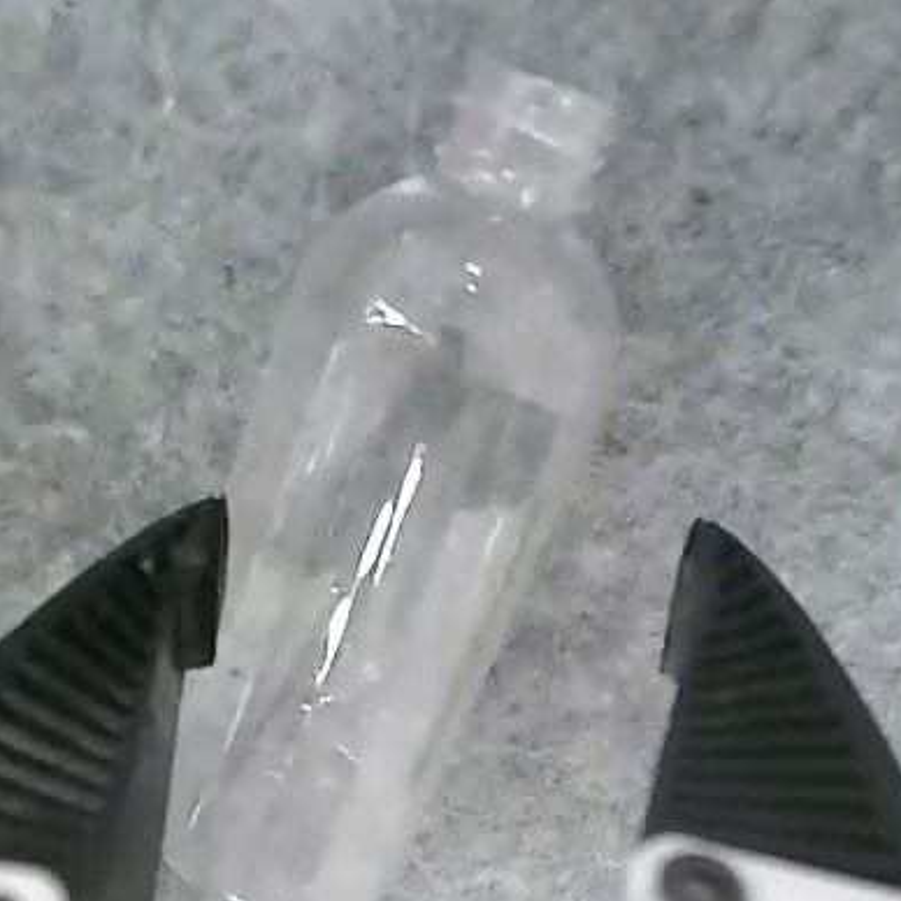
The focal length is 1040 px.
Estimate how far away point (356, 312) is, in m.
0.15
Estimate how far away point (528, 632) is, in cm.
17.3
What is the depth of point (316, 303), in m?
0.15
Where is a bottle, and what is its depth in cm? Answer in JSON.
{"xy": [435, 386], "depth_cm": 14.8}
